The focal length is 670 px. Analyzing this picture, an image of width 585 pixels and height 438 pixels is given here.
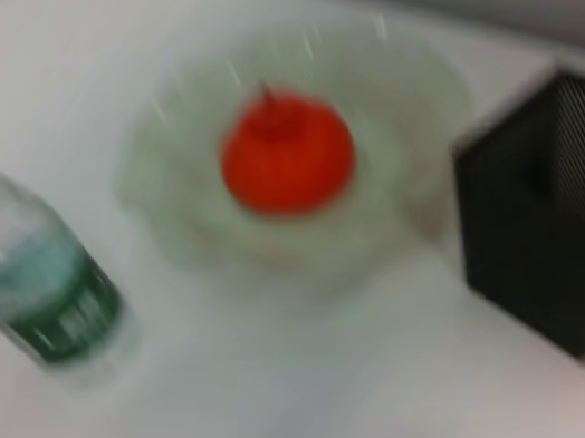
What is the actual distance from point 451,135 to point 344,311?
121 mm

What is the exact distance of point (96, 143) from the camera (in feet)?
1.729

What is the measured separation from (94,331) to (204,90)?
0.628ft

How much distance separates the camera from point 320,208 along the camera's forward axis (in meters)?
0.419

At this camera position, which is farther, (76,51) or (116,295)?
(76,51)

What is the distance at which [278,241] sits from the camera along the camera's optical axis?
1.360ft

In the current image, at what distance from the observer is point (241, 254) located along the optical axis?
41.6 centimetres

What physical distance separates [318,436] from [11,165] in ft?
1.129

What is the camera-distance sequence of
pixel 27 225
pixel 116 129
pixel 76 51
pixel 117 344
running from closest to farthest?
pixel 27 225, pixel 117 344, pixel 116 129, pixel 76 51

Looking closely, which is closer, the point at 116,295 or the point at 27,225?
the point at 27,225

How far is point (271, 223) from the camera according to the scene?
1.387ft

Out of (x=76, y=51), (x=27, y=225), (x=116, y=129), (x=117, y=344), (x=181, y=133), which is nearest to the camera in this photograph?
(x=27, y=225)

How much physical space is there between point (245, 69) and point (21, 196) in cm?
20.4

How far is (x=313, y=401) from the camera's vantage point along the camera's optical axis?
0.344 meters

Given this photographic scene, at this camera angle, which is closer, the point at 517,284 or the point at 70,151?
the point at 517,284

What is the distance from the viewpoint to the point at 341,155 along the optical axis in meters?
0.418

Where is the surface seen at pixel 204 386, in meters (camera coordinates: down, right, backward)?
(0.090, -0.047, -0.364)

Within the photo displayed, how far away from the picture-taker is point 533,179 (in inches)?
13.85

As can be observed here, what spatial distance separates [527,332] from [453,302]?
1.54 inches

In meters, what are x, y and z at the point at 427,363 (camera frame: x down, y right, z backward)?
(0.073, 0.067, -0.342)

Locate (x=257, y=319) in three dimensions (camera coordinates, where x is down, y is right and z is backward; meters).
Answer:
(0.057, -0.020, -0.383)

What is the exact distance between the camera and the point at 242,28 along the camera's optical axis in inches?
22.96

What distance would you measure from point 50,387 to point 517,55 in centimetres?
37.2
